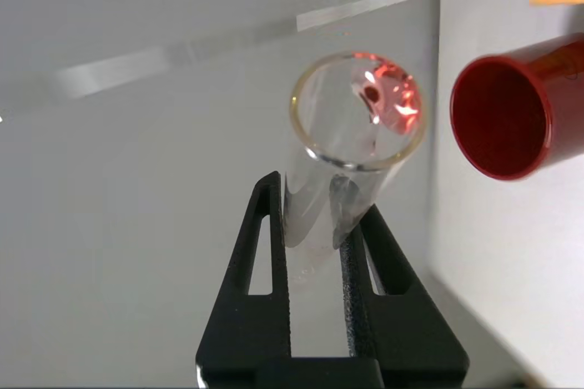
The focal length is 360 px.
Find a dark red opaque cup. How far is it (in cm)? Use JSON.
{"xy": [543, 99], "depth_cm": 19.5}
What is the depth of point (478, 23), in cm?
33.0
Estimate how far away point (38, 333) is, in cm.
43.4
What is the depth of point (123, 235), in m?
0.403
